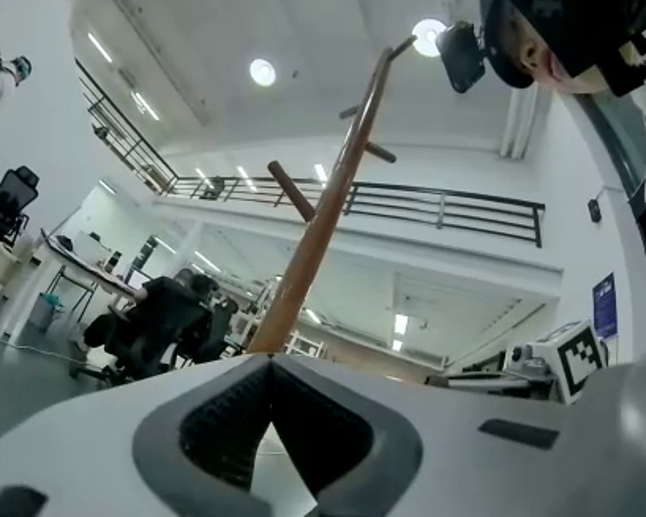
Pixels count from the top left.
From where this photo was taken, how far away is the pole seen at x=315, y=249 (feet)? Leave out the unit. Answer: 0.9
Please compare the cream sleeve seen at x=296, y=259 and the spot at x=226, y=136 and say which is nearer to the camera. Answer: Not in view
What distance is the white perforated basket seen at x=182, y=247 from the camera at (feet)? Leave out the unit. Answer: White perforated basket not visible
